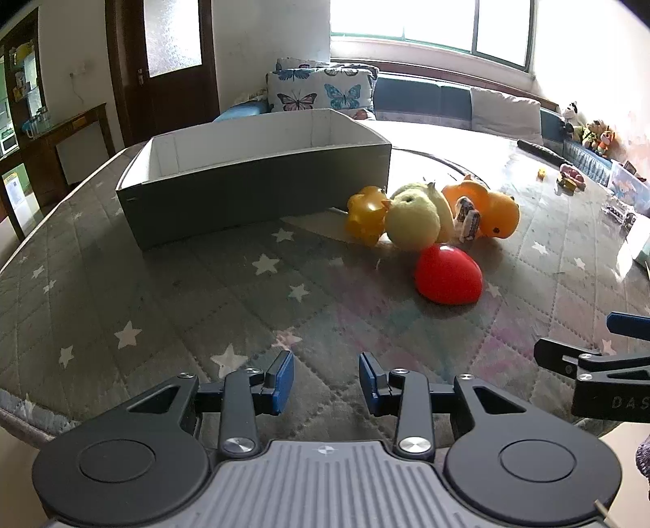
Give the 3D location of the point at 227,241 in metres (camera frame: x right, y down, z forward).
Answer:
(-0.096, -0.043, 0.277)

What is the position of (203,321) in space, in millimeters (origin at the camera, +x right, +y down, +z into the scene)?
(-90, 26, 206)

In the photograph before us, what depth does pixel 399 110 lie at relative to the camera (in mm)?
1706

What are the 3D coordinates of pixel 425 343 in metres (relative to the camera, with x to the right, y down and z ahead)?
(0.066, 0.039, 0.194)

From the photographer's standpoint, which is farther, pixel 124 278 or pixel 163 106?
pixel 163 106

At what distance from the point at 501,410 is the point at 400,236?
17.5 cm

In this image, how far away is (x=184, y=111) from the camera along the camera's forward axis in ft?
6.106

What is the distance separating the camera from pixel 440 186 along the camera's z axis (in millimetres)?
384

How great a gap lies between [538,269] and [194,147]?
0.465m

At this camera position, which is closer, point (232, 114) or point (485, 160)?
point (485, 160)

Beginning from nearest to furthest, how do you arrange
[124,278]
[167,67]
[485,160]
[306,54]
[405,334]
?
[405,334] < [124,278] < [485,160] < [306,54] < [167,67]

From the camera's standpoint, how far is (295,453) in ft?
0.195

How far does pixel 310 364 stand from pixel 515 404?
131 mm

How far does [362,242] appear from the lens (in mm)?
274

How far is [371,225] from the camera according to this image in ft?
0.822

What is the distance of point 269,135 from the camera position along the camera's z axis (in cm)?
40.9

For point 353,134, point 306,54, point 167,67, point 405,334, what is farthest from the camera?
point 167,67

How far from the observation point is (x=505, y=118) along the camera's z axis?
158.3 centimetres

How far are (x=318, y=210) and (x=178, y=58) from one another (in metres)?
2.498

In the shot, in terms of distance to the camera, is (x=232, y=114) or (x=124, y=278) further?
(x=232, y=114)

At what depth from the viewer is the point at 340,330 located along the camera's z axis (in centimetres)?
20.2

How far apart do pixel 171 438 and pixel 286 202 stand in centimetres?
26.3

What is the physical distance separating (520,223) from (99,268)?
487 millimetres
